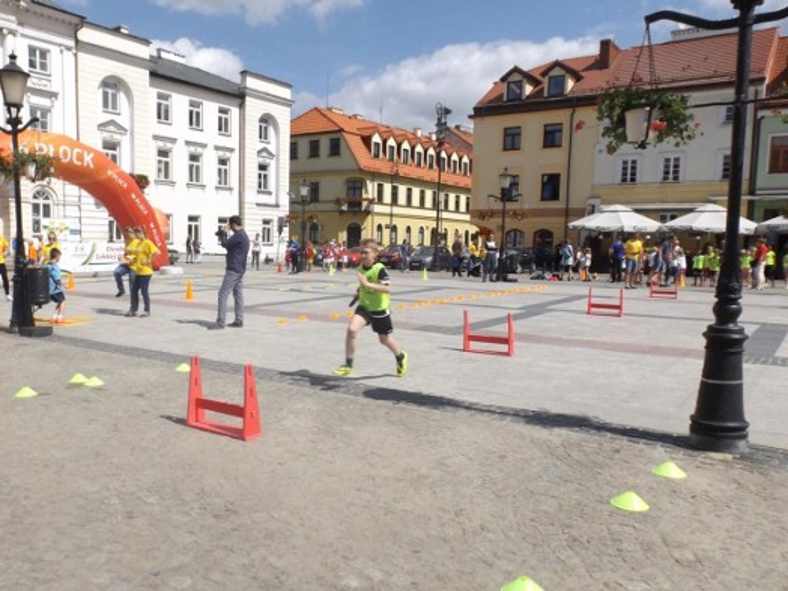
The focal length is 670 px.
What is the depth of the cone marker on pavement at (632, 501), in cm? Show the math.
Edges: (610, 499), (650, 507)
True size ≈ 25.7 cm
Size in the image = √((650 - 610)² + (507 - 499)²) = 41 px
Distance = focal length · true size / size in the image = 670 · 25.7 / 41 = 420.0 cm
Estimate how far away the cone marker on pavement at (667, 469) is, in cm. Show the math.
Edges: (653, 467), (687, 476)
True size ≈ 25.3 cm
Size in the image = √((687 - 653)² + (476 - 467)²) = 35 px
Distance = focal length · true size / size in the image = 670 · 25.3 / 35 = 484.3 cm
